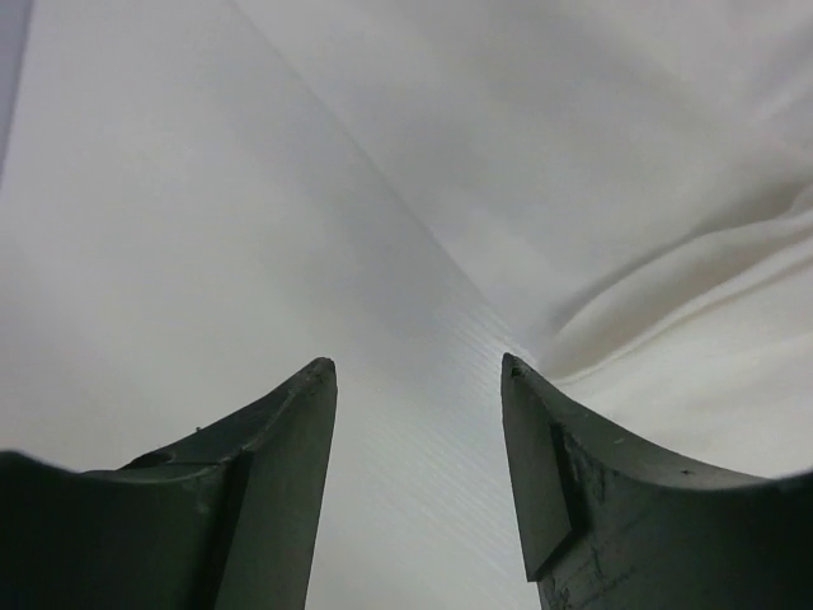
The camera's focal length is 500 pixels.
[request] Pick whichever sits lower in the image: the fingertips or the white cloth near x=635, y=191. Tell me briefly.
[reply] In the image, the fingertips appear lower than the white cloth near x=635, y=191.
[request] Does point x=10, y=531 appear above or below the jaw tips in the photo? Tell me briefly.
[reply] Point x=10, y=531 appears below the jaw tips in the photo.
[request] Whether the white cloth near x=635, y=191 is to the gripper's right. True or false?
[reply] true
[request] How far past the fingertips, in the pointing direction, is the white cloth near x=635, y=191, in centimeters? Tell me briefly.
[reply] The approach depth from the fingertips to the white cloth near x=635, y=191 is about 5.6 cm.
